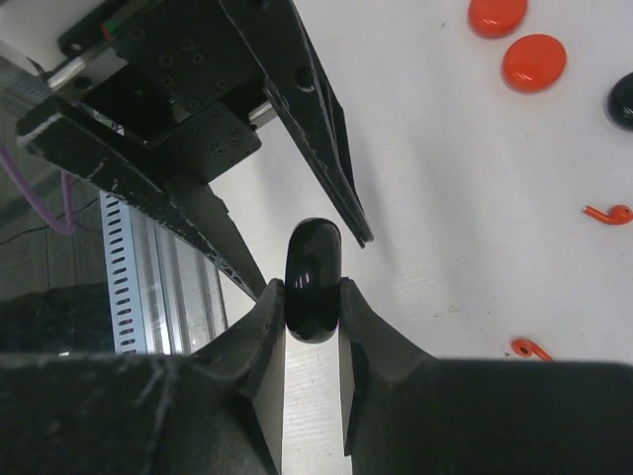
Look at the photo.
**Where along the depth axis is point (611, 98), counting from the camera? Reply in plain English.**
The depth of point (611, 98) is 12.1 in.

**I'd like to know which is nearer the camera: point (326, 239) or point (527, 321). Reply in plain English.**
The nearer to the camera, of point (326, 239) and point (527, 321), is point (326, 239).

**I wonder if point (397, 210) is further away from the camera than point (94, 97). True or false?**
true

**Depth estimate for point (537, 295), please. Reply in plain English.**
Point (537, 295) lies at roughly 12.0 in from the camera.

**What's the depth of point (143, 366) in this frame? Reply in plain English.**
Relative to the camera, point (143, 366) sits at a depth of 1.3 in.

